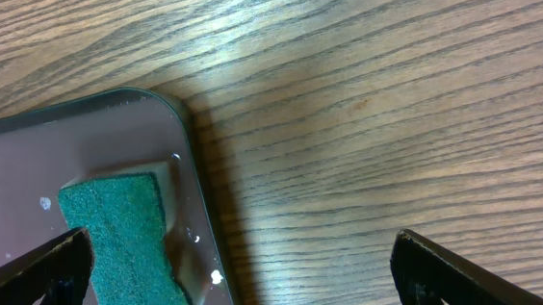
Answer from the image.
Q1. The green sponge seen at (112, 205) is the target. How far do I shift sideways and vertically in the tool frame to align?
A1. Left by 6.6 cm, down by 2.9 cm

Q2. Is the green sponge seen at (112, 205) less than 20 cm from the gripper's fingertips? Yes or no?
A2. Yes

